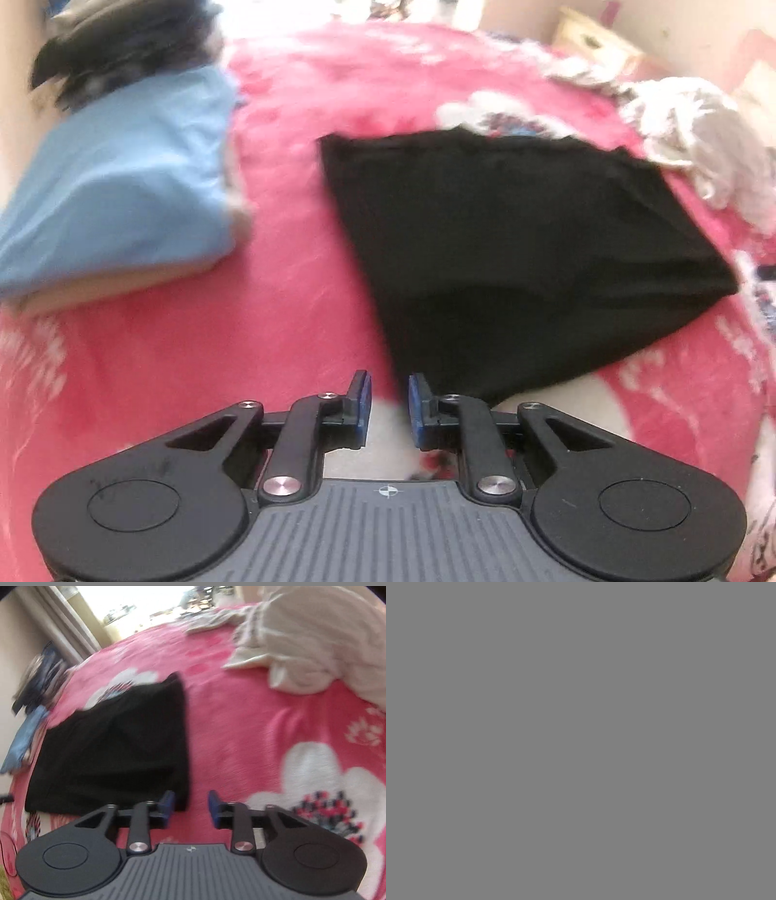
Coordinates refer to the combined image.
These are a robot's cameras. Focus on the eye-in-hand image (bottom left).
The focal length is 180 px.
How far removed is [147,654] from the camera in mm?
491

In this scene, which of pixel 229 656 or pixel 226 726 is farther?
pixel 229 656

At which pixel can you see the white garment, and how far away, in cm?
(313,638), 20.3 cm

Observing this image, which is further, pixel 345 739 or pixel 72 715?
pixel 72 715

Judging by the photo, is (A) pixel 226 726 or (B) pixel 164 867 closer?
(B) pixel 164 867

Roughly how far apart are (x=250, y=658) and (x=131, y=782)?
314 mm

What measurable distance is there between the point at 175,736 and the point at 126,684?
267mm

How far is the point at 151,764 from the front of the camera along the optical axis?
0.824ft

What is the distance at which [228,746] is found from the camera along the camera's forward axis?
243 mm

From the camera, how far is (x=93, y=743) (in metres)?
0.331

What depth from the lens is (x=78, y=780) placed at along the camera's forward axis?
0.293 m

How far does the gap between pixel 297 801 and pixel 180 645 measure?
19.34 inches

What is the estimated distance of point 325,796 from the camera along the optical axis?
0.546ft

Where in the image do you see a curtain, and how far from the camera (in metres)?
(62, 622), 1.026 metres

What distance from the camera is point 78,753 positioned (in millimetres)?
334

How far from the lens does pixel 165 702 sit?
0.314m

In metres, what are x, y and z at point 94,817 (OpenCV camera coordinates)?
(-0.048, 0.033, 0.077)

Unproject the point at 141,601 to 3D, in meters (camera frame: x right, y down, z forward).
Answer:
(-0.613, -1.834, 1.567)

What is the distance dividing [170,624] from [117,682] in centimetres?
36.0
